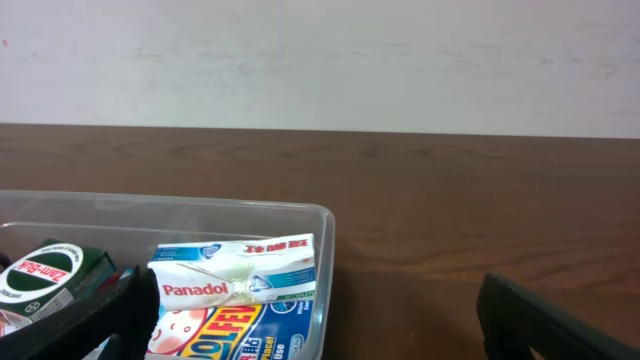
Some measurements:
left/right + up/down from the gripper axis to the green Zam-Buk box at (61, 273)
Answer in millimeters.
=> To center the green Zam-Buk box at (61, 273) on the tool axis, the gripper moves 188 mm to the left and 90 mm down.
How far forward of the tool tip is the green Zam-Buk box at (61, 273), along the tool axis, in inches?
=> The green Zam-Buk box at (61, 273) is 4.4 in ahead.
